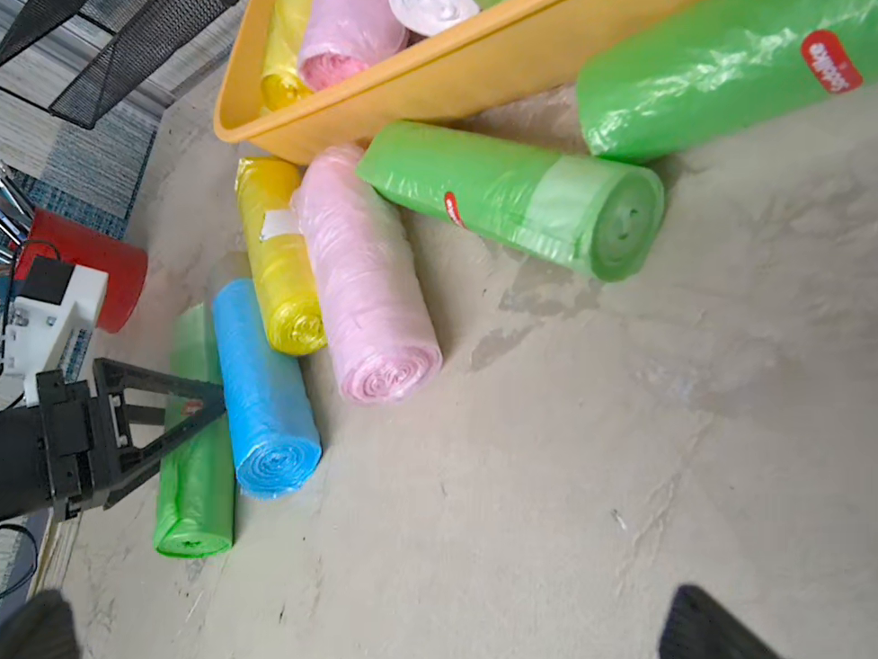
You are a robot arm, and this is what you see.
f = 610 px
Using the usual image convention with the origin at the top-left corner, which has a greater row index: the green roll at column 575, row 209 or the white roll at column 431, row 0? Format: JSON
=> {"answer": "the green roll"}
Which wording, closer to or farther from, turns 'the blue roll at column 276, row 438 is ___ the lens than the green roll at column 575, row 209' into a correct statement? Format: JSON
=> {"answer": "farther from"}
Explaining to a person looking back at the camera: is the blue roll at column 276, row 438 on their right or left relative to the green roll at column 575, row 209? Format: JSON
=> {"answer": "right"}
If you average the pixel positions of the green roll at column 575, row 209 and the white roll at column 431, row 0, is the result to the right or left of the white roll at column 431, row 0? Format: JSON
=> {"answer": "right"}
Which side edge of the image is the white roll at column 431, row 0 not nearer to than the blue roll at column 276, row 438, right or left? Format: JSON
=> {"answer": "left"}
